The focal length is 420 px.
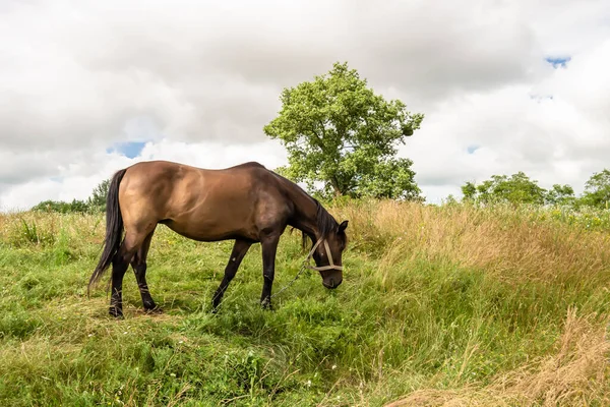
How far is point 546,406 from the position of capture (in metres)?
3.17

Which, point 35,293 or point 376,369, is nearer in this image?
point 376,369

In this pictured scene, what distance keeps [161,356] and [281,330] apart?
62.7 inches

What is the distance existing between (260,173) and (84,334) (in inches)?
110

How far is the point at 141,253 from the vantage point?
5312 millimetres

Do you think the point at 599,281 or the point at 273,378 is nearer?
the point at 273,378

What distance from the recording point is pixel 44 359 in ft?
11.5

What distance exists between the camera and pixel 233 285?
261 inches

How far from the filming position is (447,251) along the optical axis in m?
7.34

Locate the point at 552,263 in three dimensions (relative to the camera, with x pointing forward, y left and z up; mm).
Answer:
(7012, -4087, -982)

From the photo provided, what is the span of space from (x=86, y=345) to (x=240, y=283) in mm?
3178

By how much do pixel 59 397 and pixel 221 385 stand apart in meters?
1.20

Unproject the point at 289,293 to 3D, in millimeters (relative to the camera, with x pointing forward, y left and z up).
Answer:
(6195, 230, -1313)

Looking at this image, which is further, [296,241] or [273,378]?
[296,241]

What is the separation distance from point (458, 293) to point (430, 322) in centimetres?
123

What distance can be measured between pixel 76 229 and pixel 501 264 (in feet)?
29.3

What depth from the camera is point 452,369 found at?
4.21 m

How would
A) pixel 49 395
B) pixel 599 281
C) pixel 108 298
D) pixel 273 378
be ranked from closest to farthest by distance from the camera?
pixel 49 395
pixel 273 378
pixel 108 298
pixel 599 281

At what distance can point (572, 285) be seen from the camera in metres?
6.76

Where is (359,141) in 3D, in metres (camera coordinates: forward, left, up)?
(27.98, -3.58, 4.05)

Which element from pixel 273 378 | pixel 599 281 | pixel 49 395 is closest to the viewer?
pixel 49 395

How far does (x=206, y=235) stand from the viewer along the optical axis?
540 centimetres

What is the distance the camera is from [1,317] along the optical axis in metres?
4.33
